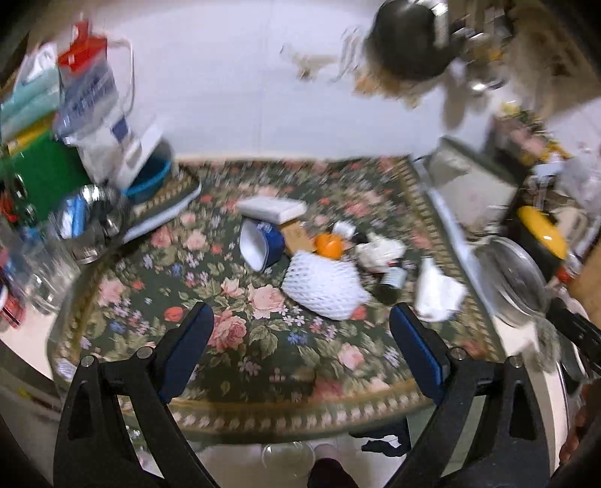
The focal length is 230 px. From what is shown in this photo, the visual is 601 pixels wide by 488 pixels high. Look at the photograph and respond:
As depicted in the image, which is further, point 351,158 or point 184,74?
point 351,158

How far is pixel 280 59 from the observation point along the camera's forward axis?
37.2 cm

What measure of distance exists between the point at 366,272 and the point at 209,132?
458 millimetres

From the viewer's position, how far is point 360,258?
35.8cm

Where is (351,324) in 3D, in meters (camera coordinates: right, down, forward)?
(0.068, 0.112, 0.291)

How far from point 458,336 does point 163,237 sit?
0.524 meters

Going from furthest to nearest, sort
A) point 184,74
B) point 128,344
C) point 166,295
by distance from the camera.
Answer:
point 184,74 → point 166,295 → point 128,344

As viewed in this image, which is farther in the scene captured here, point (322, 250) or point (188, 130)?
point (188, 130)

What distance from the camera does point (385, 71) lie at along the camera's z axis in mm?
401

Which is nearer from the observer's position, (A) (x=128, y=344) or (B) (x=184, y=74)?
(A) (x=128, y=344)

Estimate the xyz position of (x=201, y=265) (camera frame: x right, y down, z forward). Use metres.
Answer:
(-0.151, 0.037, 0.325)

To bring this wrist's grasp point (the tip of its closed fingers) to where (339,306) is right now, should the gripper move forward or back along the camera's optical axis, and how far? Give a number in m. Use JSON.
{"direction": "forward", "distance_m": 0.136}

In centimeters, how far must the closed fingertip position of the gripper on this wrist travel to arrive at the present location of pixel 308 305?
15.5

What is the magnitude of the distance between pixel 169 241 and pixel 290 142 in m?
0.355

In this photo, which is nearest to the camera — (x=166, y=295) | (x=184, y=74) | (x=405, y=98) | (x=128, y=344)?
(x=128, y=344)

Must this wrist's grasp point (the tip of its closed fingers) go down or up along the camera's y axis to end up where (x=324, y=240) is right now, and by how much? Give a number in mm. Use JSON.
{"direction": "up", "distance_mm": 36}

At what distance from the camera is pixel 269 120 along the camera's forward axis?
1.551 ft

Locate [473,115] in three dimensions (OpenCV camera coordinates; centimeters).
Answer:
(52.0, -38.0, 46.9)

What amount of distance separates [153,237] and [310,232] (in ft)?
0.941

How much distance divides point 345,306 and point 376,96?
47.9 cm

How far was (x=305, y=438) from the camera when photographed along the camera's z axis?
0.181m

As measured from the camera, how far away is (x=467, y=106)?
0.450 meters

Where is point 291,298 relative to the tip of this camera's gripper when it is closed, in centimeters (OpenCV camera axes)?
(-1.3, 4.4, 17.8)

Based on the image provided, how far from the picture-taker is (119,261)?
29.4cm

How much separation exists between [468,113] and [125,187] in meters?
0.891

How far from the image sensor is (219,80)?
0.384 meters

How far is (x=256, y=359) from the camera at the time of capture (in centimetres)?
24.1
